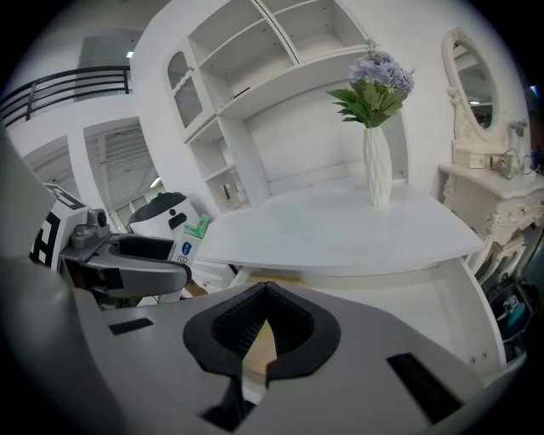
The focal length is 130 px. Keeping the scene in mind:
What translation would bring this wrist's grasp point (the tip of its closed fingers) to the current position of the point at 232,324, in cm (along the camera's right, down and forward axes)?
(-1.5, 0.8, -4.7)

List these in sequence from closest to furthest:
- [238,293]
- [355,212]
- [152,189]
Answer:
[238,293], [355,212], [152,189]

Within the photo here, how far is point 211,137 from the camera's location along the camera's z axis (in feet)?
2.214

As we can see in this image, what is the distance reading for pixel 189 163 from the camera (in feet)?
3.259

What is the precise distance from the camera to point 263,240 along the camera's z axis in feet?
1.226

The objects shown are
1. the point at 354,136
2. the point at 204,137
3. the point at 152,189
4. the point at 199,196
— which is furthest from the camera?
the point at 152,189

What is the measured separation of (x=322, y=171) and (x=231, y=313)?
73.9 cm

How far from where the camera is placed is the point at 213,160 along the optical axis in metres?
0.775

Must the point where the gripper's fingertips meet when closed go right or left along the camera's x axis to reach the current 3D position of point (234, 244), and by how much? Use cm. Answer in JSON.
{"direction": "left", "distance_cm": 11.3}

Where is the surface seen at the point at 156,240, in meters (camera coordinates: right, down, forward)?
(-0.162, 0.032, 0.147)

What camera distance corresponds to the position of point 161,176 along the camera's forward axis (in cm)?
128.3

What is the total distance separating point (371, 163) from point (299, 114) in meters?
0.513

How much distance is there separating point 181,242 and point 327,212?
0.380 metres

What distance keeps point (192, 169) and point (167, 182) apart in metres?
0.615

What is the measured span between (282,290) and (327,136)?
0.732m

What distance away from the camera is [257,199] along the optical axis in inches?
27.13

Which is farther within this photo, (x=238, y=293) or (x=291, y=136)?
(x=291, y=136)

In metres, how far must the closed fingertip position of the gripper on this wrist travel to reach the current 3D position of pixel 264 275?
0.267

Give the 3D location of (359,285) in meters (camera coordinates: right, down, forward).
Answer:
(0.221, 0.168, 0.259)

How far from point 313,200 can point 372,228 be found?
0.293 metres

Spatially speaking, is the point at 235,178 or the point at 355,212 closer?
the point at 355,212

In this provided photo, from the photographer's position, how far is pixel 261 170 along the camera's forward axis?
76.2 centimetres

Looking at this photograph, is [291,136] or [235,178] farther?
[235,178]

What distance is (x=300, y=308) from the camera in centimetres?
6.4

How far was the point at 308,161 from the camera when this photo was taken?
0.670 meters

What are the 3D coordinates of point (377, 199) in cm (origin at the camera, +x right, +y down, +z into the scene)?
(29.7, -5.3, 29.4)

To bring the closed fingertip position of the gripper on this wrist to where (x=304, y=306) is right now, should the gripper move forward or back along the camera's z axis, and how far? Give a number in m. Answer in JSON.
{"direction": "back", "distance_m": 0.042}
